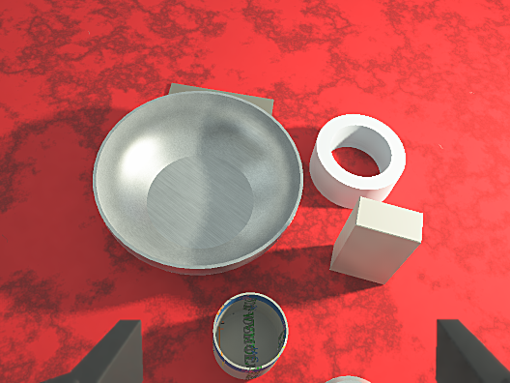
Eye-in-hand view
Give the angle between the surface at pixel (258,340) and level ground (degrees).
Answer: 0
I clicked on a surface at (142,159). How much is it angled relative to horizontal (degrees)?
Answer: 38
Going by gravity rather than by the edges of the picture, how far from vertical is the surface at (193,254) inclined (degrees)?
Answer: 59
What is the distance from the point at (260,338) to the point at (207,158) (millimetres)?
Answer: 225
